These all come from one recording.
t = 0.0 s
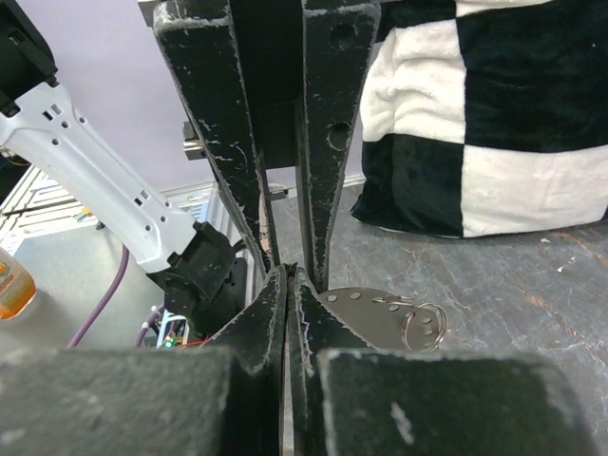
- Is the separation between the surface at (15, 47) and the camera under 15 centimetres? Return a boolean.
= False
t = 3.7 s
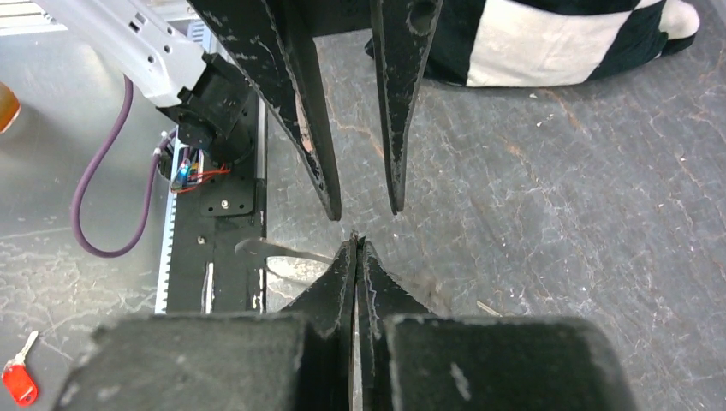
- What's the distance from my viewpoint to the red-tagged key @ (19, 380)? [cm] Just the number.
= 40.4
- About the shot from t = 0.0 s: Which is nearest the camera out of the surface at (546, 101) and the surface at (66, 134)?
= surface at (66, 134)
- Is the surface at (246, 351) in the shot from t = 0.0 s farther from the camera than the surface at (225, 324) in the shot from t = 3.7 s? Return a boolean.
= True
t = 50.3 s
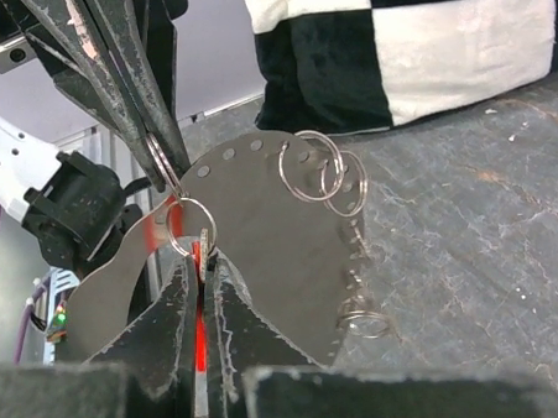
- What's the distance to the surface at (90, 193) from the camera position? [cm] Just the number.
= 45.4
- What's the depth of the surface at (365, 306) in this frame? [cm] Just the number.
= 46.1
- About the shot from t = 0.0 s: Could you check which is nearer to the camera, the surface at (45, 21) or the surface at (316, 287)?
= surface at (316, 287)
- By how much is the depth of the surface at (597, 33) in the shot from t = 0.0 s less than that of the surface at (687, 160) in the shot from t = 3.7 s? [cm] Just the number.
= 10.1
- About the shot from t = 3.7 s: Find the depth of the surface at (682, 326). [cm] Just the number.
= 40.8
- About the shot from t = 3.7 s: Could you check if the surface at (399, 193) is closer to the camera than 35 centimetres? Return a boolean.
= True
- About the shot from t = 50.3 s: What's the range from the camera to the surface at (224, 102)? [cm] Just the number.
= 80.8
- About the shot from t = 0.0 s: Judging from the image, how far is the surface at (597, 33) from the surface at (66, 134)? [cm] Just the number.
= 48.8
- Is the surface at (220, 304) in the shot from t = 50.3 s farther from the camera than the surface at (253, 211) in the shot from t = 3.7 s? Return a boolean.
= False
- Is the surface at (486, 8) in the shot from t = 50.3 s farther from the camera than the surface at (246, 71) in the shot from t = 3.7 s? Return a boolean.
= True
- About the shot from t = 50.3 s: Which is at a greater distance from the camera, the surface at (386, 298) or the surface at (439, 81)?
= surface at (439, 81)
